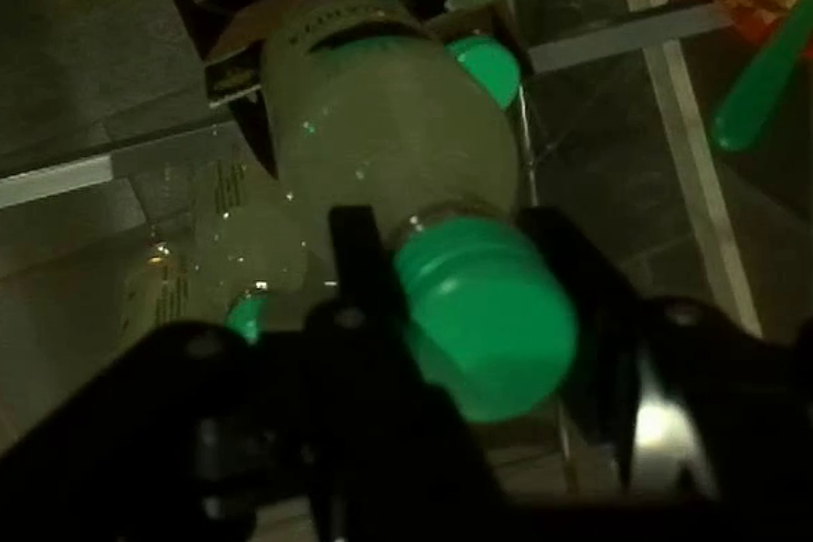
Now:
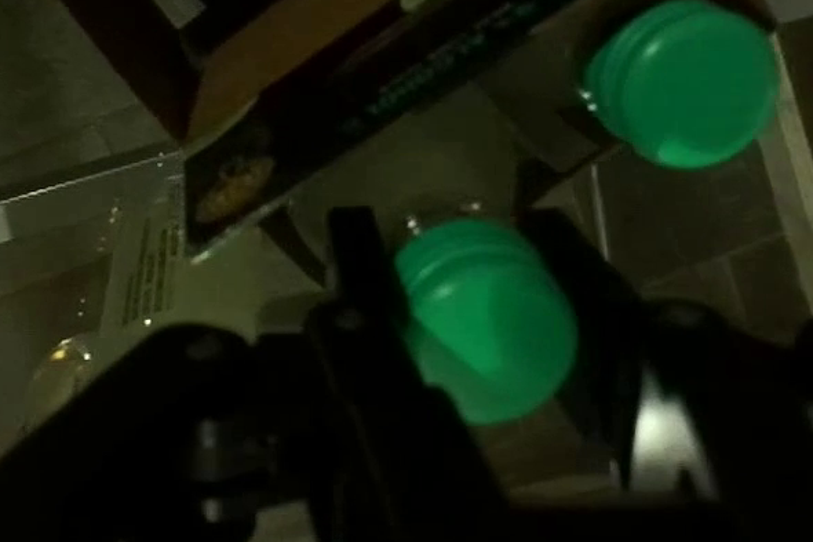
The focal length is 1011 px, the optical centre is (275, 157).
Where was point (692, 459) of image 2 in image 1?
on the gripper
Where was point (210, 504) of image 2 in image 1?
on the gripper
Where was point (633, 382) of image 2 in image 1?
on the gripper
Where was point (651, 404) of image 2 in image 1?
on the gripper
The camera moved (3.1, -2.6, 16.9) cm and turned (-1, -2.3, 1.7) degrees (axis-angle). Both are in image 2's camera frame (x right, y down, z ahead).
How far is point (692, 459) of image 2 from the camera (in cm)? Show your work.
Match in image 1: it moves with the camera, so can't triangulate
Depth by eye: about 9.7 cm
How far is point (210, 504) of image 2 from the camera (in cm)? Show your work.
Match in image 1: it moves with the camera, so can't triangulate
Depth by eye: about 11.9 cm
